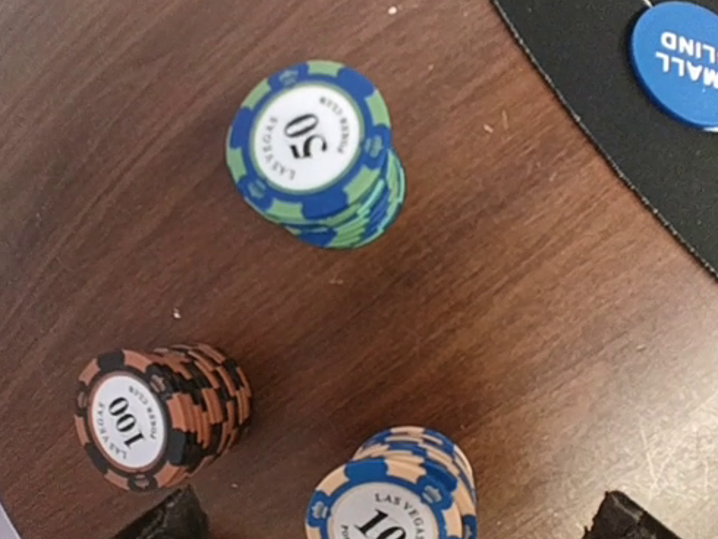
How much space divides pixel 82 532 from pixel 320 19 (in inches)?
8.94

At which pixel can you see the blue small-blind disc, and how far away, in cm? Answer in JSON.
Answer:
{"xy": [693, 63], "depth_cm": 12.8}

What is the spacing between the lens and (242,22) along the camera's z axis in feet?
0.56

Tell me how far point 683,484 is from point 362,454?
0.346ft

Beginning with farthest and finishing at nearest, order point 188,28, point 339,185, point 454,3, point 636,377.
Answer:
point 188,28
point 454,3
point 636,377
point 339,185

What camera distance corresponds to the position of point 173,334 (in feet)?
0.54

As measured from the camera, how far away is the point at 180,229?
16.7cm

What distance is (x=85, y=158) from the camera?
0.18 m

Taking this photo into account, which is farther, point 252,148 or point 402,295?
point 402,295

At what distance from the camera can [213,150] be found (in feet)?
0.55

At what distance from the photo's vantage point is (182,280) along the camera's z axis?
16.5cm

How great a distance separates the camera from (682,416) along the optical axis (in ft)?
0.42

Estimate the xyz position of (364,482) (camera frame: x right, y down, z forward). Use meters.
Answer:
(0.001, 0.052, 0.114)

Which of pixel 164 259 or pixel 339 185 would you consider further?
pixel 164 259

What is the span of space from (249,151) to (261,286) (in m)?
0.06

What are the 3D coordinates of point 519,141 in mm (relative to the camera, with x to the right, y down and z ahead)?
(50, -40, 145)

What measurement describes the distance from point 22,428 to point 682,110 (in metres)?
0.29

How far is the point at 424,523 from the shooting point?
0.360ft
